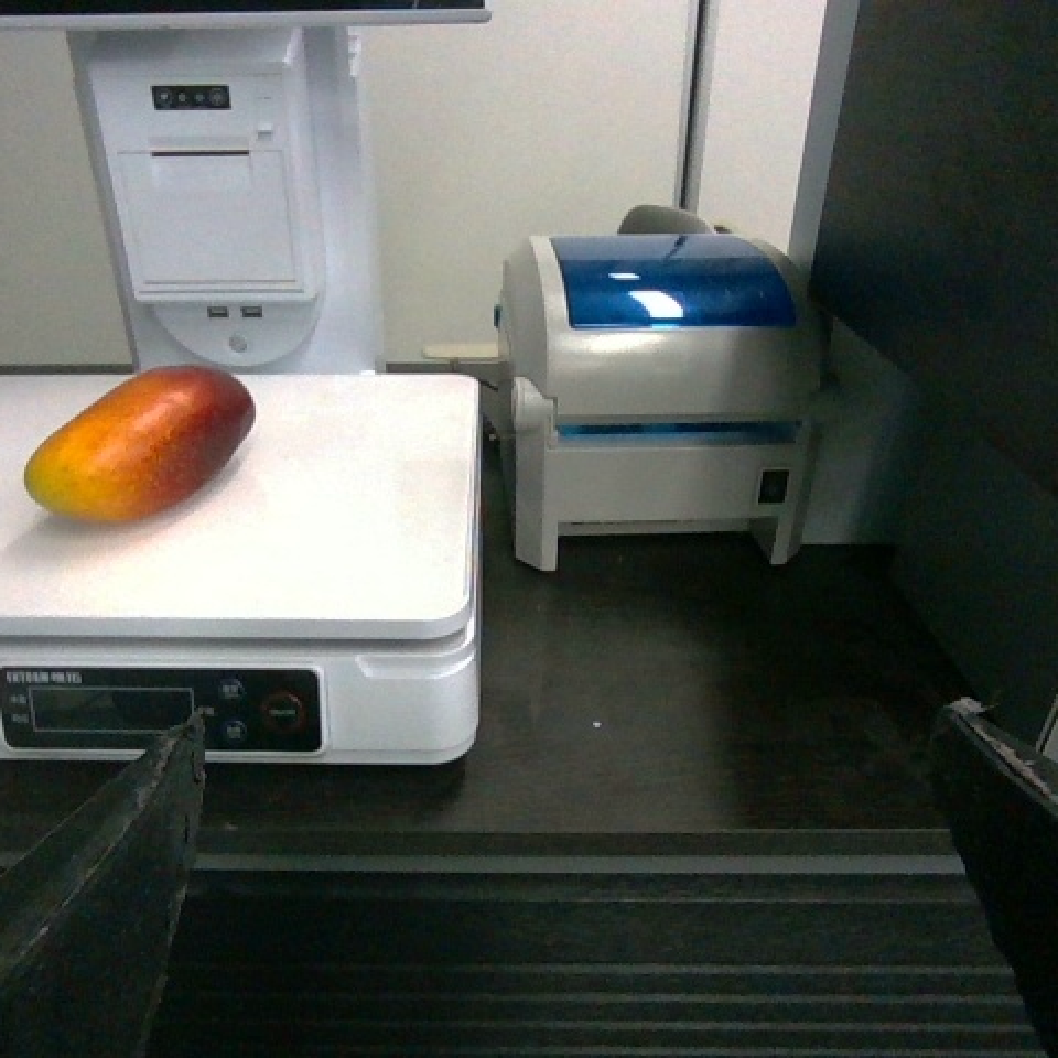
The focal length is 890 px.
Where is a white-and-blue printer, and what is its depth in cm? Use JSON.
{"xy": [668, 386], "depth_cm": 48.3}
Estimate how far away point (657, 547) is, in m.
0.565
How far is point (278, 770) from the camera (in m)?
0.396
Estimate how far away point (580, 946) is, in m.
0.397
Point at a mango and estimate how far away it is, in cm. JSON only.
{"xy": [144, 441], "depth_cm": 39.3}
